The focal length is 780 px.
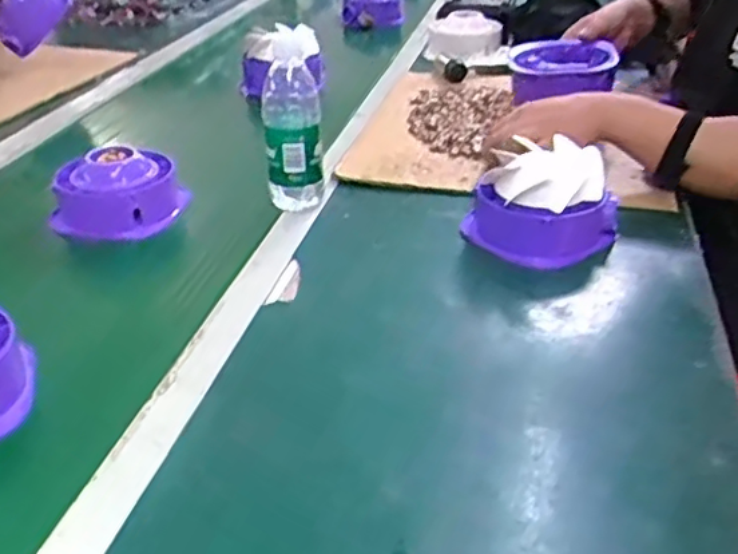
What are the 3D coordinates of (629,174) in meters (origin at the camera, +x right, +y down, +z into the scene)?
(0.304, -0.119, 0.909)

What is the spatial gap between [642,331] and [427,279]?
0.20 meters

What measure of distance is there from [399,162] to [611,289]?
342 millimetres

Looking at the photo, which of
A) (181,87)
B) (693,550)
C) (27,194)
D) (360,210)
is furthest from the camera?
(181,87)

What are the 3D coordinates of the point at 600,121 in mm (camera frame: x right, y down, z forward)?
(257, -173, 862)

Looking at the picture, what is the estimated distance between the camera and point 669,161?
880 millimetres

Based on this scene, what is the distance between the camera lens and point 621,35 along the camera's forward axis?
1102 millimetres

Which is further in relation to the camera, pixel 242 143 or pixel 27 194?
pixel 242 143

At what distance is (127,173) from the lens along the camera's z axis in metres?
0.84

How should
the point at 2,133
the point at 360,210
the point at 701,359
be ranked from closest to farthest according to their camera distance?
the point at 701,359
the point at 360,210
the point at 2,133

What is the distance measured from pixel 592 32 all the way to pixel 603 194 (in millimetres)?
365

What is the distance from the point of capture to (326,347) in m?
0.64

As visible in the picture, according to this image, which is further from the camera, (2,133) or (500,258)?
(2,133)

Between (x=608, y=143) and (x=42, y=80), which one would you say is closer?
(x=608, y=143)

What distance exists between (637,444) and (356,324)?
0.25 metres

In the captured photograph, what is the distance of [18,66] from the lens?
1277 mm

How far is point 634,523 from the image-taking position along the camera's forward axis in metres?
0.47

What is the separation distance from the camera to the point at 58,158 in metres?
1.26

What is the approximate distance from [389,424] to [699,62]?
78.7 centimetres

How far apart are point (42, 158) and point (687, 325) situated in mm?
1018

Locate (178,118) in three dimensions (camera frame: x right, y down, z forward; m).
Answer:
(-0.446, -0.371, 1.823)

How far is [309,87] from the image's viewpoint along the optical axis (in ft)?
2.60

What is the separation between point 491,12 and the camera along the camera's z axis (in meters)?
1.38
